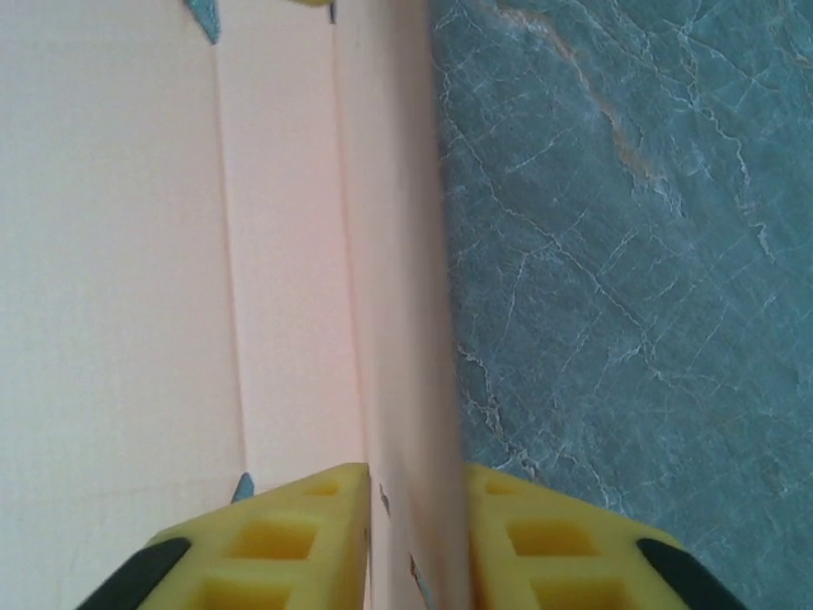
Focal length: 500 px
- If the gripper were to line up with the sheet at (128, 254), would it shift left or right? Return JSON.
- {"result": "left"}
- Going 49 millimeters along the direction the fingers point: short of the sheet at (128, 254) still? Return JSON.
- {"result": true}
